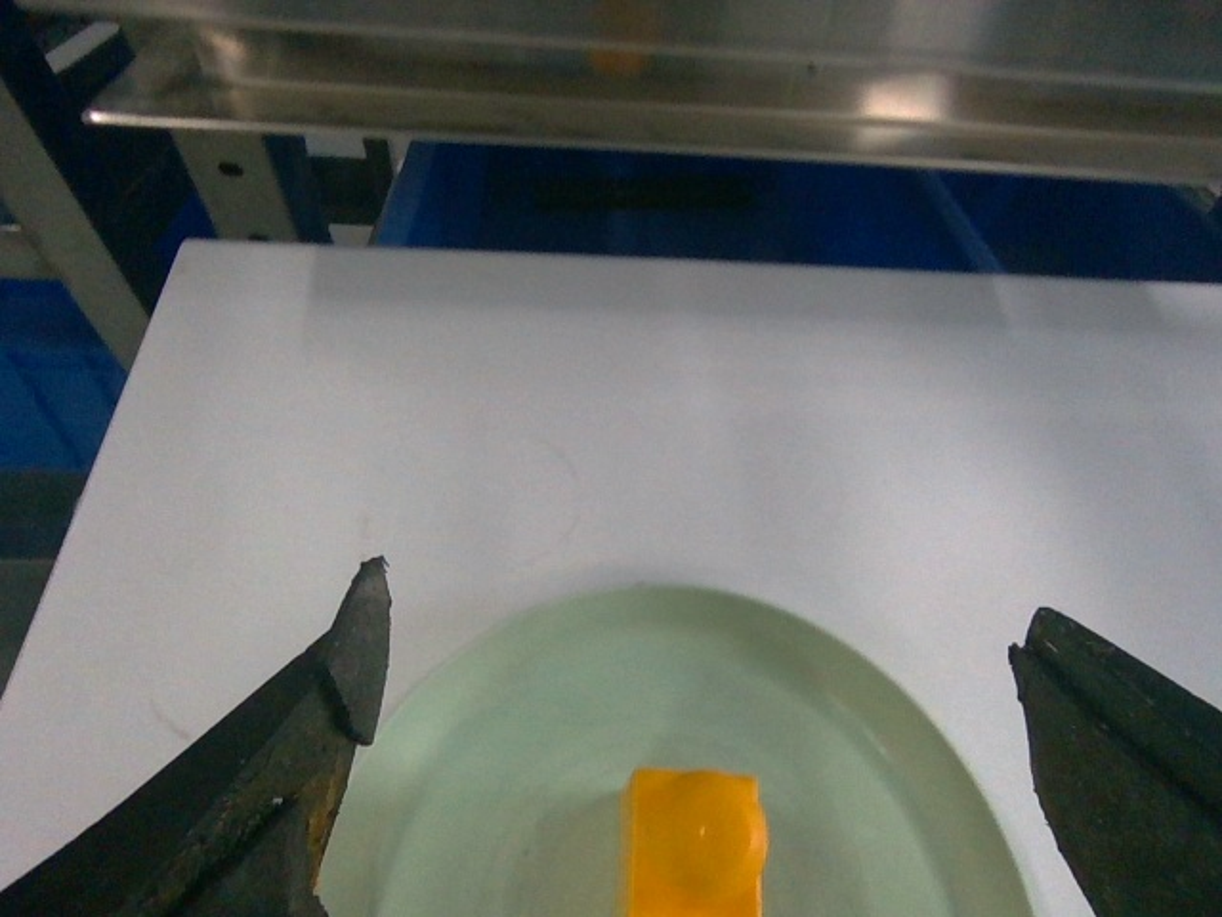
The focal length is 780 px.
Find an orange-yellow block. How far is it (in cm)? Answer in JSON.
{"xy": [694, 822], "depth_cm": 16.7}
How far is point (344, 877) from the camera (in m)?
0.19
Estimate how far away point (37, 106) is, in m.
0.36
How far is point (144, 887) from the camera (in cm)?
6.0
